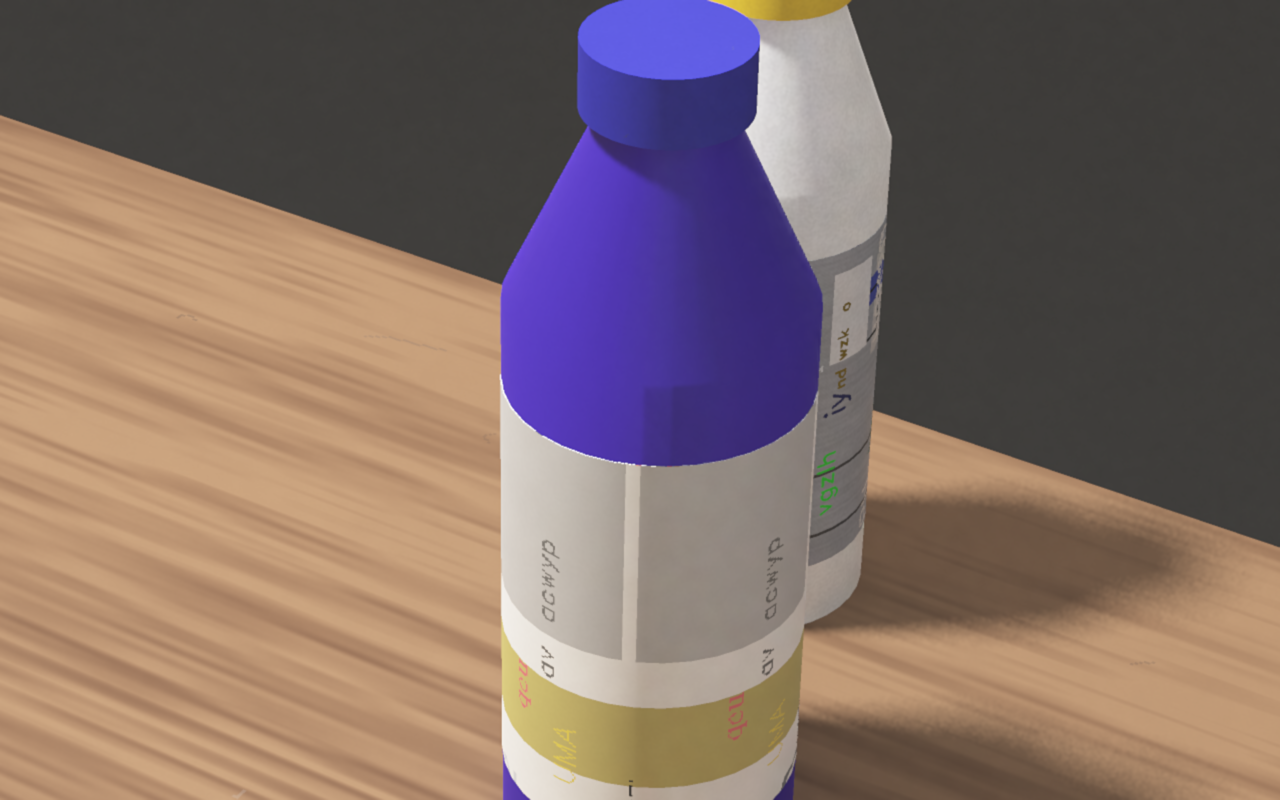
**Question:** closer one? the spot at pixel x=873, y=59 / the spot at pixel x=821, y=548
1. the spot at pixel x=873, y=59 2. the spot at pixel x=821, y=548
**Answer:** 2

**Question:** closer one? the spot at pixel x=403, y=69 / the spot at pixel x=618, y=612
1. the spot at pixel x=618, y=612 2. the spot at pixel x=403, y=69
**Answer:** 1

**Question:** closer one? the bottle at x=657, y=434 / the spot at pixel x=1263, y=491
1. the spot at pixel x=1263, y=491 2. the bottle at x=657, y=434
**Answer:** 2

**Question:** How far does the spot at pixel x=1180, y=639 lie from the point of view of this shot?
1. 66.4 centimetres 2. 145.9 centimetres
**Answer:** 1

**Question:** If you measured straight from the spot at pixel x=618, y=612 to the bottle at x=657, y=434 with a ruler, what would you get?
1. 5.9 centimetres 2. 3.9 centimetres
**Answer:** 2

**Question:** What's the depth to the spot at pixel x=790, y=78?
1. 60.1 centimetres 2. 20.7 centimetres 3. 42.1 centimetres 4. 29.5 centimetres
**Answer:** 1

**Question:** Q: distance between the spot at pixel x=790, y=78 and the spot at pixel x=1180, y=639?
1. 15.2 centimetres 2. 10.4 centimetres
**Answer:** 1

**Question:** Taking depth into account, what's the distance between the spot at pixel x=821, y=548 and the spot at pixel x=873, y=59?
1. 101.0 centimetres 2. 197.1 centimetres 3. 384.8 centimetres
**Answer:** 2

